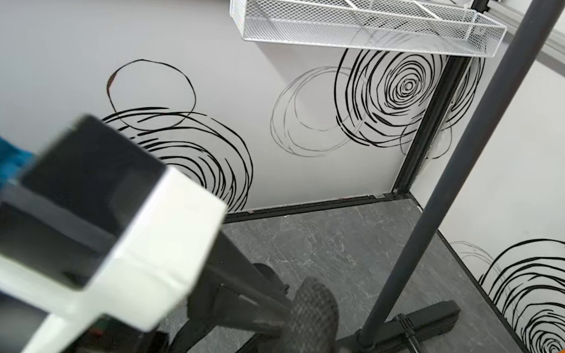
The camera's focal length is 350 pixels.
Point (132, 249) or point (460, 311): which one is farther away from the camera?
Point (460, 311).
Camera-to-point (425, 224) range?
36.3 centimeters.
Check whether the distance from the camera to point (537, 229) exceeds 27 centimeters. True or false?
True.
Which one's nearer, point (220, 19) or point (306, 198)?
Point (220, 19).
Camera-to-point (60, 104) range?
54.3 centimeters.
What is the true 3D distance from point (537, 229) to point (132, 249)?
70.4 centimeters.
If you stretched a string from point (306, 198) straight to point (460, 311), how long would it be?
38.6 centimeters.
